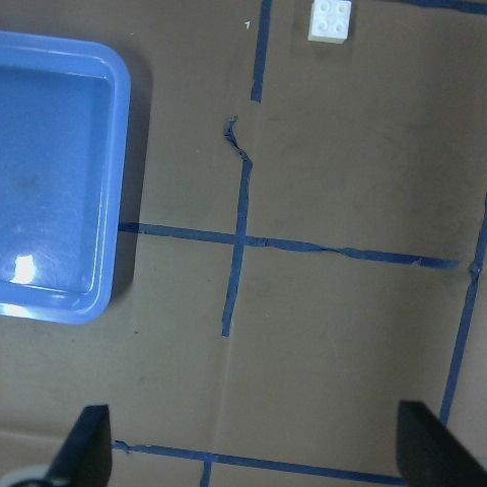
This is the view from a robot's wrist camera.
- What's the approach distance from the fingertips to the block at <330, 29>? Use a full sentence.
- Ignoring sideways offset, the block at <330, 29> is ahead of the fingertips along the approach axis by 29.2 cm.
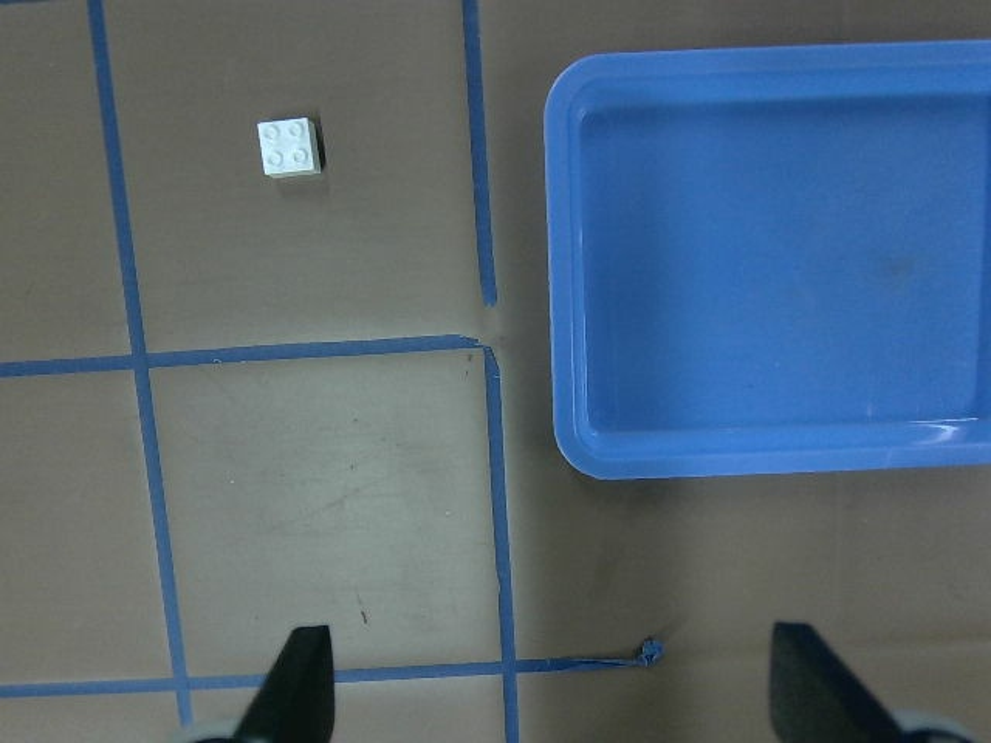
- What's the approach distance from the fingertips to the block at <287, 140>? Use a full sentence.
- Ignoring sideways offset, the block at <287, 140> is ahead of the fingertips along the approach axis by 32.5 cm.
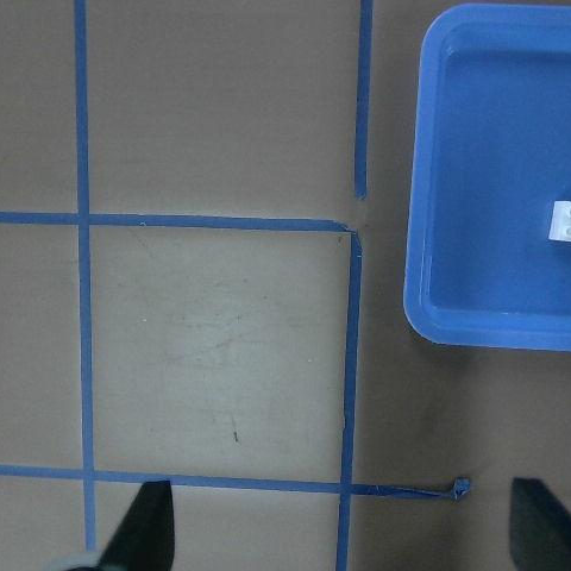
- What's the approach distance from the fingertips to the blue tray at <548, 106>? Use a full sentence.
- Ignoring sideways offset, the blue tray at <548, 106> is ahead of the fingertips along the approach axis by 31.3 cm.
